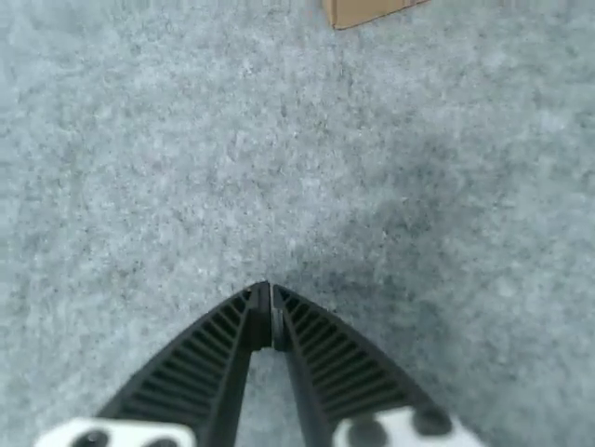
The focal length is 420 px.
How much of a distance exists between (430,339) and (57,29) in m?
0.206

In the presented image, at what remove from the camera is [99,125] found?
0.176 m

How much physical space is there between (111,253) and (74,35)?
106 millimetres

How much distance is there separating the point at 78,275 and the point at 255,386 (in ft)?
0.254

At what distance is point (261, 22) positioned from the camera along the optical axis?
188 millimetres

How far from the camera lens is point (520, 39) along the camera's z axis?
6.73 inches

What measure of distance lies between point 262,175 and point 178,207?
3.5cm

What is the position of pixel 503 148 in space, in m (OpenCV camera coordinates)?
(0.080, -0.026, 0.158)

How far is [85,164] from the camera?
17.1 centimetres

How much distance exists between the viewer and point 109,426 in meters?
0.073

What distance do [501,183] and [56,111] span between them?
0.181 metres

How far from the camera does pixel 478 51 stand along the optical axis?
172 millimetres

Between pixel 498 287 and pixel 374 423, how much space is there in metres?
0.090

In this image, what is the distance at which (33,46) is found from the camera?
19.1 cm

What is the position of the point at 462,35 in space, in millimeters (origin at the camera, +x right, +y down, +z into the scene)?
(72, -76, 175)

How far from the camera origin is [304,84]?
0.177 metres

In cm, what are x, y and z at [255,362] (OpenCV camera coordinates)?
(-1.1, 4.7, 13.9)

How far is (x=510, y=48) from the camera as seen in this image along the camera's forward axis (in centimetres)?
17.0

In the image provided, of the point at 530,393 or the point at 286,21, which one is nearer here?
the point at 530,393
